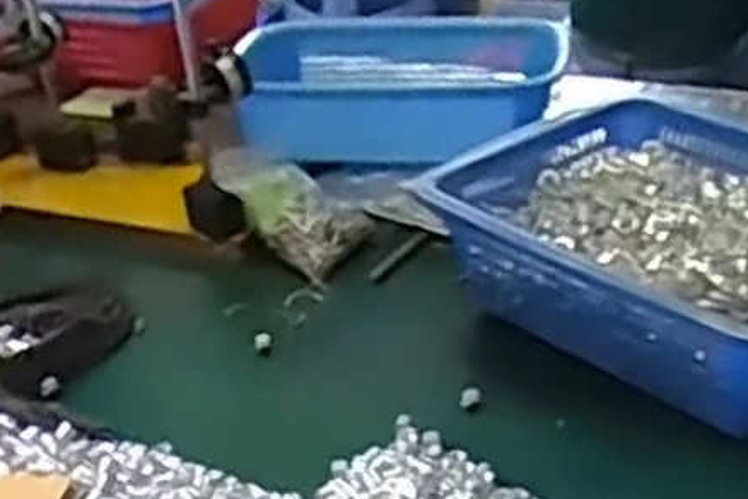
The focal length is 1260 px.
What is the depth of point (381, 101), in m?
1.020
